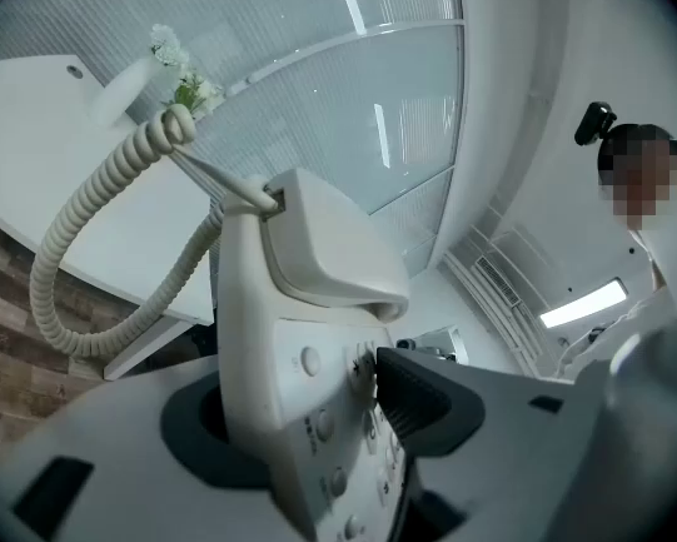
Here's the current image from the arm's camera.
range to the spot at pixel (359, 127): 79.5 cm
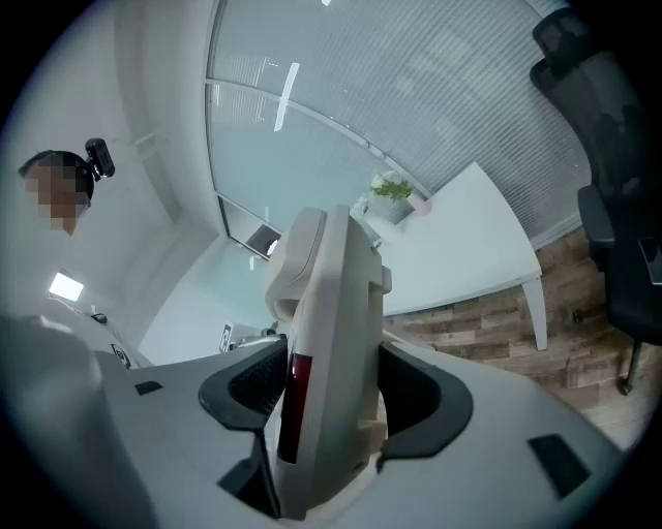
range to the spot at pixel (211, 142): 86.8 cm
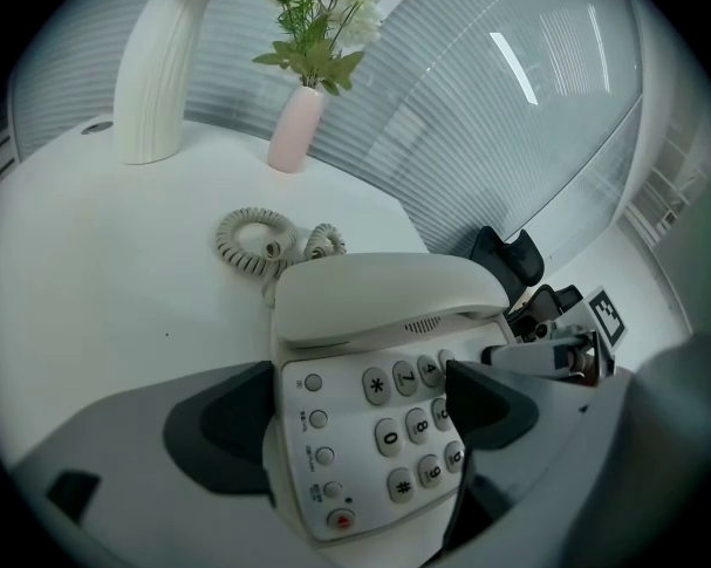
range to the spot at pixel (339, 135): 32.7 cm
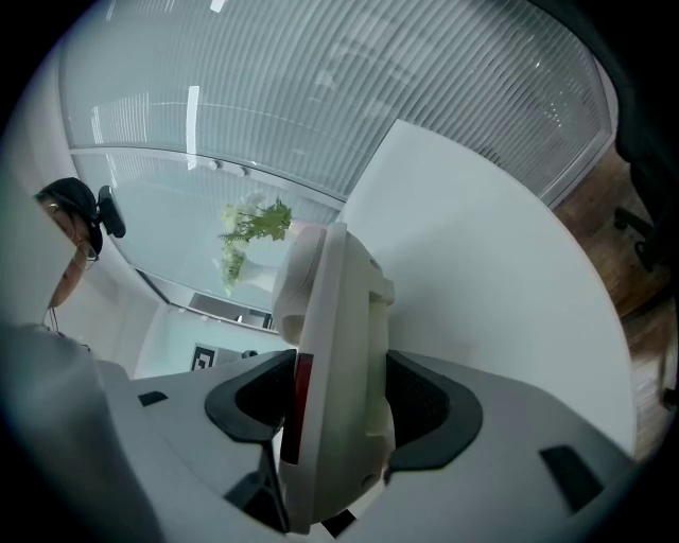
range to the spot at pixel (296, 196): 45.5 cm
